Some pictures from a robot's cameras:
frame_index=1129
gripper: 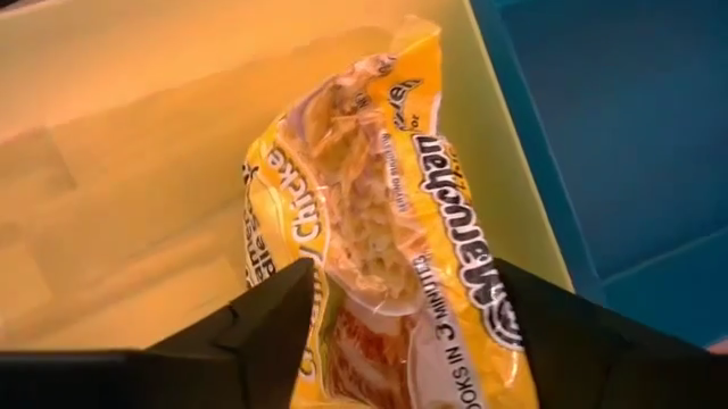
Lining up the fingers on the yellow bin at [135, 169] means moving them thirteen centimetres to the left and one centimetre up.
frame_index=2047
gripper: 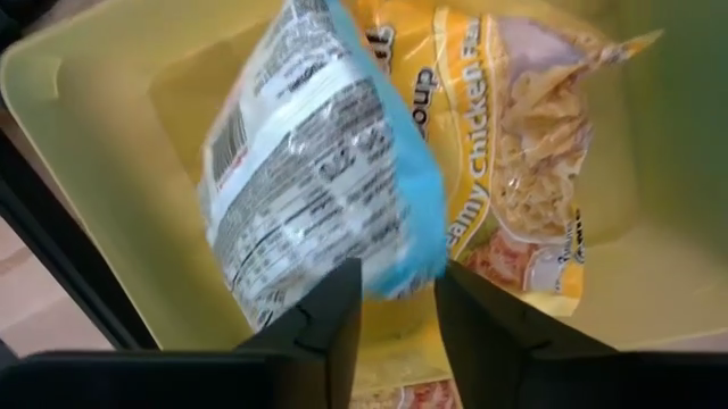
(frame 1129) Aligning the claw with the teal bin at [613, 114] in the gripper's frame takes thirteen centimetres to the right and three centimetres up.
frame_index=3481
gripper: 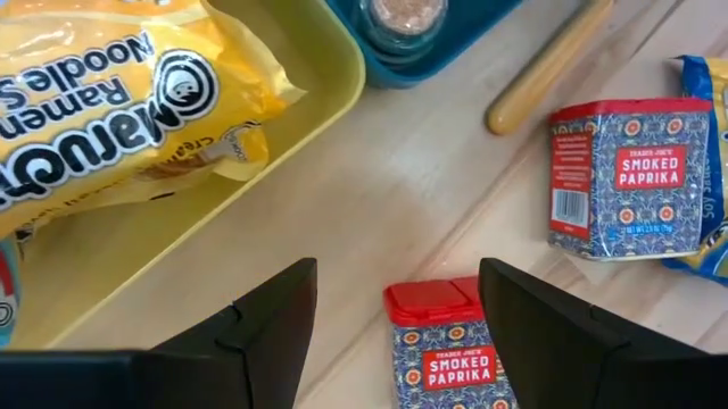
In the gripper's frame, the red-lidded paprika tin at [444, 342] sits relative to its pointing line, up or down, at seven centimetres down.
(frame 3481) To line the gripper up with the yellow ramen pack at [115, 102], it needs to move nine centimetres to the left.
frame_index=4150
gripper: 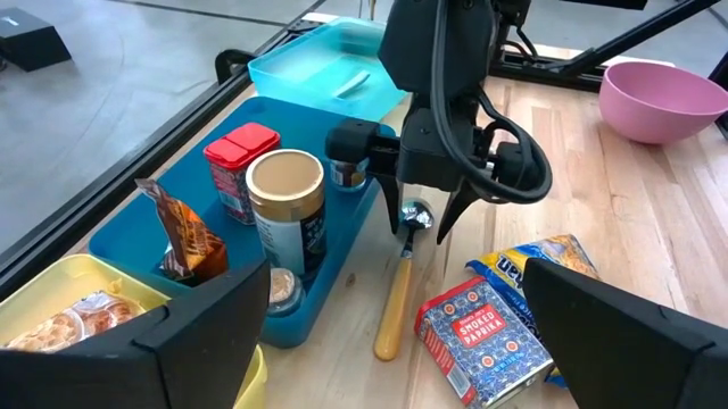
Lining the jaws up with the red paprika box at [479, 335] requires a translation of seven centimetres to the right and twelve centimetres down.
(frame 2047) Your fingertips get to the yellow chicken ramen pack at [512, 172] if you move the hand five centimetres to the right, two centimetres up and four centimetres forward.
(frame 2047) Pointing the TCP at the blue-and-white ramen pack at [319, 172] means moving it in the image up.
